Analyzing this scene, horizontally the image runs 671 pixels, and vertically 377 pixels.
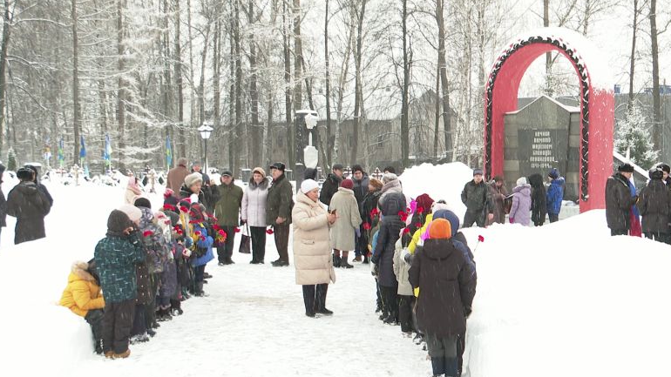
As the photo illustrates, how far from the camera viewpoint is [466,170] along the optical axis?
20.5 m

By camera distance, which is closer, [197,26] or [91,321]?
[91,321]

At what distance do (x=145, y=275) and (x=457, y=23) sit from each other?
2572 centimetres

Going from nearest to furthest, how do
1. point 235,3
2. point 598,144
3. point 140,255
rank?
point 140,255 < point 598,144 < point 235,3

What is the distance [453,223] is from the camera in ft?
19.2

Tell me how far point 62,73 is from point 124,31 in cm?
393

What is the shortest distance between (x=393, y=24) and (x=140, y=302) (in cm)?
2816

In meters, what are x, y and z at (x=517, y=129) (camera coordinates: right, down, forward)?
(4.57, -1.49, 18.03)

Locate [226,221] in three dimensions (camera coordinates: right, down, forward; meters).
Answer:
(-1.82, 0.55, 12.11)

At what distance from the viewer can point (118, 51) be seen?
39.4 m

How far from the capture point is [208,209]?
528 inches

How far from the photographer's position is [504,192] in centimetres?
1519

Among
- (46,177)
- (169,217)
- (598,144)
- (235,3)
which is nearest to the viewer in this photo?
(169,217)

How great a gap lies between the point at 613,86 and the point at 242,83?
2257 centimetres

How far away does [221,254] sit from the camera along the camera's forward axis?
12091 mm

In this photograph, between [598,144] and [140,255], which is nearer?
[140,255]

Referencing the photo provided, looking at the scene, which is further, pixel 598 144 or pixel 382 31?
pixel 382 31

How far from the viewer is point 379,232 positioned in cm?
775

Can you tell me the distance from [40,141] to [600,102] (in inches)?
1746

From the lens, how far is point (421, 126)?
139ft

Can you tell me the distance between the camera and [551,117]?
17680 millimetres

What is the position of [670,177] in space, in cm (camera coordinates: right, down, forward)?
(515, -17, 1095)

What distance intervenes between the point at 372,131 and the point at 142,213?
5462 centimetres
